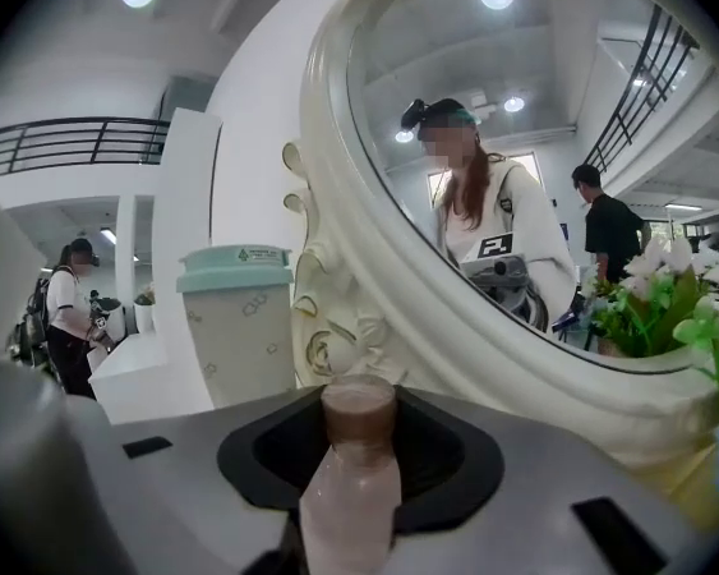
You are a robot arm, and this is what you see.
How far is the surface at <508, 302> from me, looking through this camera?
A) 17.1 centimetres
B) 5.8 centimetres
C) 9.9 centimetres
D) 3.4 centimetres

C)

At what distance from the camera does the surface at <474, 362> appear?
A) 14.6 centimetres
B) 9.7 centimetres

B)

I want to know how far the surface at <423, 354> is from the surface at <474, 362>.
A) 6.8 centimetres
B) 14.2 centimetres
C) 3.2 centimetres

C)

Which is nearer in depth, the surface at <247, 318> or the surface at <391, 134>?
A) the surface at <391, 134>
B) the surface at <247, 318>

B)

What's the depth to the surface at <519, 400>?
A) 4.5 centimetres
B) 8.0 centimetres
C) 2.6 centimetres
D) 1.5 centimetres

B)

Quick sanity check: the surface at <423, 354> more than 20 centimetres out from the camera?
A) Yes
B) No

B)

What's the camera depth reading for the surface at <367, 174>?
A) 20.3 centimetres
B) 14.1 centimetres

B)

